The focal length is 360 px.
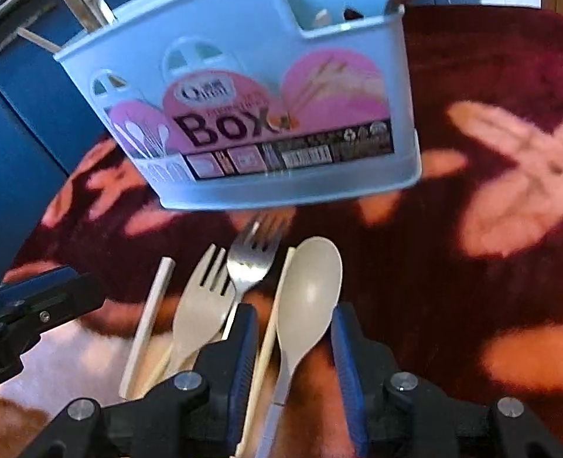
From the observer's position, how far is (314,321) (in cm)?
15.8

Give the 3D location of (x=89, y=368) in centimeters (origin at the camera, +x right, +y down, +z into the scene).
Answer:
(-11.8, 8.6, 18.6)

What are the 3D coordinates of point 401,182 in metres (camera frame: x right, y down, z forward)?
(0.070, -0.027, 0.199)

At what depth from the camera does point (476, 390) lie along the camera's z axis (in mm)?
119

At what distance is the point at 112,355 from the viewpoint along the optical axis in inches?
7.40

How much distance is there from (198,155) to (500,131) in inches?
7.64

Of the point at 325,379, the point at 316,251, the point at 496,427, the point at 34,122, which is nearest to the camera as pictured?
the point at 496,427

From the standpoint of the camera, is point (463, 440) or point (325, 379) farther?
point (325, 379)

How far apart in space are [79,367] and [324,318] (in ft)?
0.517

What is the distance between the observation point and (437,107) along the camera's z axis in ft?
0.762

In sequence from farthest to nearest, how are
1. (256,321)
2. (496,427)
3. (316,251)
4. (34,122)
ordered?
(34,122) → (316,251) → (256,321) → (496,427)

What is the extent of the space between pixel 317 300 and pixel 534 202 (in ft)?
0.428

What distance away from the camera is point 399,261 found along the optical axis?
0.169 metres

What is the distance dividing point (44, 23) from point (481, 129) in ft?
2.137

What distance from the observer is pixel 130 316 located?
0.202 meters

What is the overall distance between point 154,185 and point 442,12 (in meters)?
0.353

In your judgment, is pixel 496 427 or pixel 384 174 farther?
pixel 384 174

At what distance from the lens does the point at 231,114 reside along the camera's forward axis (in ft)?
0.566

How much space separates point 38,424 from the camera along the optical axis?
170 millimetres

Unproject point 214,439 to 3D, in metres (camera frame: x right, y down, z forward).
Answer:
(-0.014, 0.044, 0.066)

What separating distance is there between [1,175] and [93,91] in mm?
539

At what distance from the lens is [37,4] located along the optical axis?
1.342 ft

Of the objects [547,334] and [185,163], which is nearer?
[547,334]
